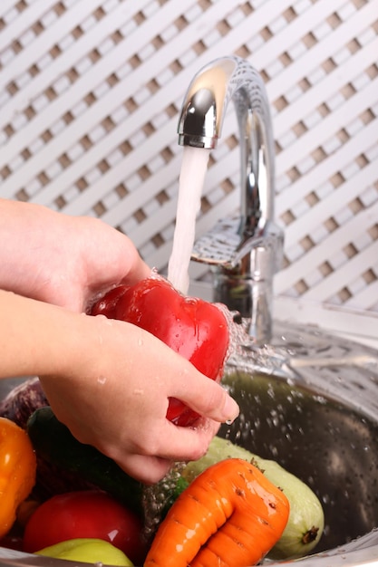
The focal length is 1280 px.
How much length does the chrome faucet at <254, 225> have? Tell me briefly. In the real world, the longest dimension of the chrome faucet at <254, 225> is about 0.27m.
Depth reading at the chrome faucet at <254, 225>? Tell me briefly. Seen from the camera, the chrome faucet at <254, 225> lies at a depth of 1.23m.
